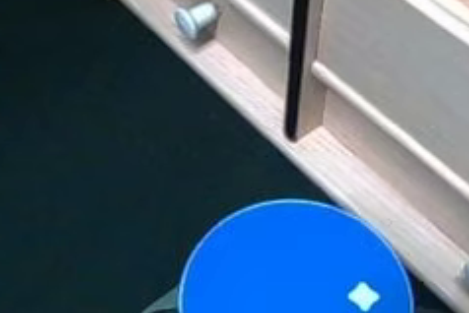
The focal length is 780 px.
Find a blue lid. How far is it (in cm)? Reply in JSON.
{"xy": [294, 294], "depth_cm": 17.9}
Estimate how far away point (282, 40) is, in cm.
24.9
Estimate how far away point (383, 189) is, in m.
0.256
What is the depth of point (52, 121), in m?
0.281
